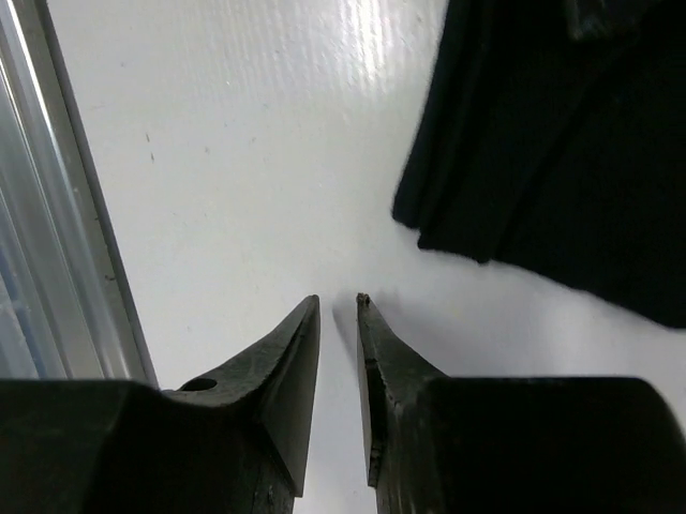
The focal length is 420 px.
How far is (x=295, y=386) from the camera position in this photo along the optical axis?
112 millimetres

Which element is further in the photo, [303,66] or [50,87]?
[50,87]

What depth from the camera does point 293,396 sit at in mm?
109

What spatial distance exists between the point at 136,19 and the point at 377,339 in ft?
0.499

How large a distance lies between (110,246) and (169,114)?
0.240 feet

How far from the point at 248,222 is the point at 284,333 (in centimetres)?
7.1

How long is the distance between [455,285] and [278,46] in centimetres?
10.2

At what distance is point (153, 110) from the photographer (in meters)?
0.167

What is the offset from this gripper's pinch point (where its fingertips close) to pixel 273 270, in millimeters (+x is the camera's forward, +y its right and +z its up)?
(20, -26, 12)

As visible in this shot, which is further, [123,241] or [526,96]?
[123,241]

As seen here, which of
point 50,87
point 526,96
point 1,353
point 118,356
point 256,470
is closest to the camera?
point 256,470

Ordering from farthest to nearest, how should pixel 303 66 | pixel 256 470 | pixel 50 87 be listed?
pixel 50 87, pixel 303 66, pixel 256 470

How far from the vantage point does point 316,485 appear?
195 millimetres

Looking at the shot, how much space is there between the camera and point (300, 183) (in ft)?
0.509

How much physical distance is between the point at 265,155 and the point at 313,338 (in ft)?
0.228

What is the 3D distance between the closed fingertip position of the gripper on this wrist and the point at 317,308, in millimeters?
8

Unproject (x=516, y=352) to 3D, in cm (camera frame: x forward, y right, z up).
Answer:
(14.6, 5.7, -3.4)

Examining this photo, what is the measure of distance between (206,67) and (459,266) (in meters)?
0.117

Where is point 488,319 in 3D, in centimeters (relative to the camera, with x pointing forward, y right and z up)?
(14.6, 4.7, -2.3)

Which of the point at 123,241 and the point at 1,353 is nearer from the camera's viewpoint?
the point at 123,241

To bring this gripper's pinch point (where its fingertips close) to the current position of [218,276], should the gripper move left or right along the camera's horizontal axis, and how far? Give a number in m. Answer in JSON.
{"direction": "left", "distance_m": 0.052}

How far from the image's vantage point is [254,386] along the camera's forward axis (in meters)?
0.075

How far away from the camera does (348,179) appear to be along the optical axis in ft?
0.488

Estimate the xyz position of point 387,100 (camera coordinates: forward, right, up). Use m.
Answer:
(0.137, 0.012, 0.050)

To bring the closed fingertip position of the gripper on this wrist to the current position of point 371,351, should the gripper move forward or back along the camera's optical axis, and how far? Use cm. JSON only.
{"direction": "back", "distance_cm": 4.8}

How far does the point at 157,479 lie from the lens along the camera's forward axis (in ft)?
0.143

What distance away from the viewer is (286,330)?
11.3 centimetres
